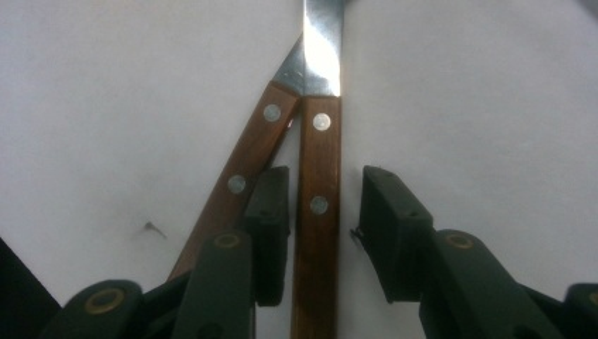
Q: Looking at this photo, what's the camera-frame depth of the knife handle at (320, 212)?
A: 0.104 m.
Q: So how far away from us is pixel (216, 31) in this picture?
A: 0.117 m.
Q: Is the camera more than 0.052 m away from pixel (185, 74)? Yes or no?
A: Yes.
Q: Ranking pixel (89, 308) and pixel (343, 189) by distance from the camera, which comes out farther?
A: Pixel (343, 189).
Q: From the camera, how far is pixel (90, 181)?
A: 0.118 m.
